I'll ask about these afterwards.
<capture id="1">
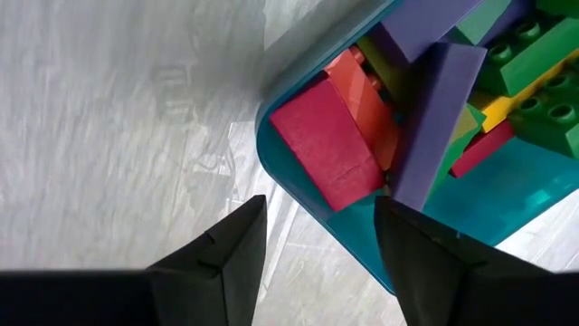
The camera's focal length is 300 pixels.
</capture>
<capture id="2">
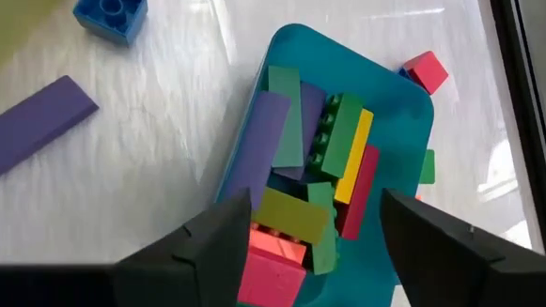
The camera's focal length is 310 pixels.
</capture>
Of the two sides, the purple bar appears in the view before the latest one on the right.
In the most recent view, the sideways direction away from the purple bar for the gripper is right.
